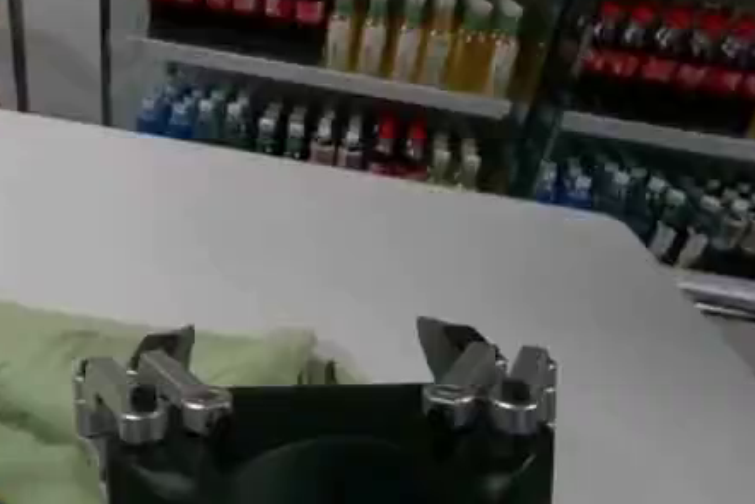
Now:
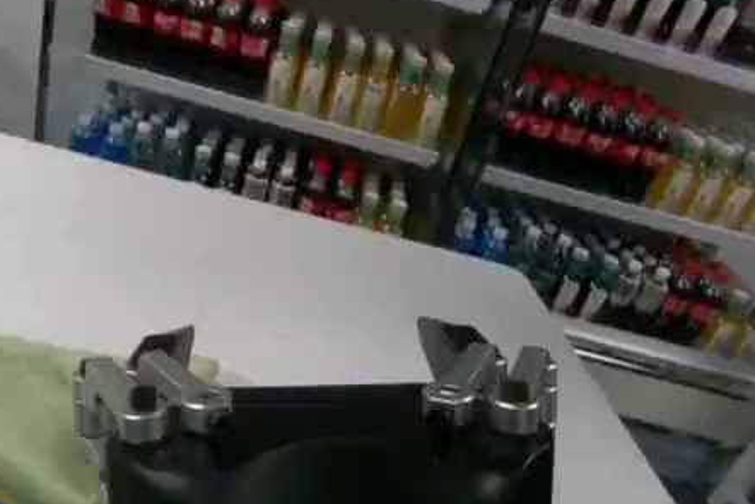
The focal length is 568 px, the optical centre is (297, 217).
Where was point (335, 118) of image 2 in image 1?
[399, 77]
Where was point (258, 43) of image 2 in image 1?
[314, 7]
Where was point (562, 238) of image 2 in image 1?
[653, 182]
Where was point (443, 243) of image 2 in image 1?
[522, 197]
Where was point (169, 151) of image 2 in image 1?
[233, 126]
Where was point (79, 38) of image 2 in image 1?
[135, 23]
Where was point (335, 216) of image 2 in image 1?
[405, 177]
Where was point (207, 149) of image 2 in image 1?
[270, 121]
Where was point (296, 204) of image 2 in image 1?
[364, 168]
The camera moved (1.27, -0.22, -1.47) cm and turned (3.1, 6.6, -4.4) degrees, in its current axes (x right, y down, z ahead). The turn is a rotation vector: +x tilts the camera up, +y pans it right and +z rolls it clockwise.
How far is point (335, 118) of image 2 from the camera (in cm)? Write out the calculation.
In image 1: (399, 77)
Lens distortion: small
Without the rotation = (399, 77) rotated by (-3.1, -6.6, 4.4) degrees = (341, 117)
Parallax in x = 341 − 335 = 6 px, too small to triangulate
Depth by eye ≈ 133.9 cm
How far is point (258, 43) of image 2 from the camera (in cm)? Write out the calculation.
In image 1: (314, 7)
Lens distortion: small
Without the rotation = (314, 7) rotated by (-3.1, -6.6, 4.4) degrees = (263, 40)
Parallax in x = 263 − 258 = 5 px, too small to triangulate
Depth by eye ≈ 129.2 cm
